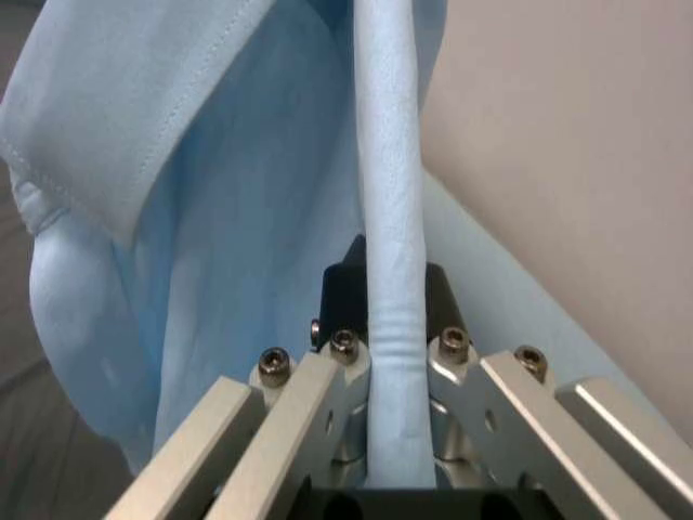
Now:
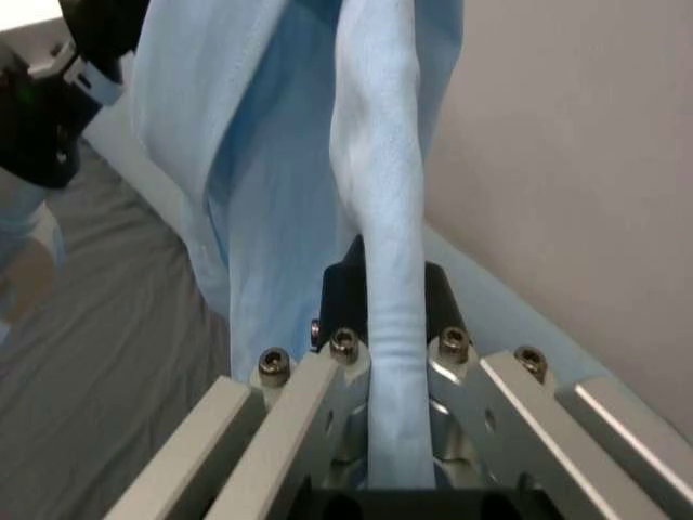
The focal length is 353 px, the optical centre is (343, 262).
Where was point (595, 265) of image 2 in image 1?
[648, 253]
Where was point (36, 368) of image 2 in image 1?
out of view
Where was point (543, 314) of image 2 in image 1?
[569, 313]
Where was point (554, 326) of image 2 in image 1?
[583, 328]
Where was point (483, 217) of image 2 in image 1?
[509, 175]
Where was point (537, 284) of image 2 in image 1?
[567, 271]
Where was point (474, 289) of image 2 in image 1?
[487, 259]
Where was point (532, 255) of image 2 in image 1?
[565, 231]
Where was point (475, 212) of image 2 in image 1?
[501, 168]
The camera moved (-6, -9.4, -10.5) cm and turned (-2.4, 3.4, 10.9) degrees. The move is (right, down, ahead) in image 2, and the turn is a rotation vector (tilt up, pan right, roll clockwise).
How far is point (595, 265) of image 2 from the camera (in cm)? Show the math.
Same point in image 1: (648, 253)
Lens distortion: small
Without the rotation = (648, 253) rotated by (2.4, -3.4, -10.9) degrees = (607, 186)
Shift in y = 186 - 265 = -79 px
Pixels from centre = 186 - 262 = -76 px
Depth = (focal length · move down - pixels from centre · move ahead) / shift = (353 · (-9.4) - (-76) · (-10.5)) / (-79) = (-3318.2 - 798) / (-79) = -4116.2 / (-79) = 52.1 cm
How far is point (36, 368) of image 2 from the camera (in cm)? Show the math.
Same point in image 1: out of view, so can't triangulate
Depth ≈ 65.5 cm
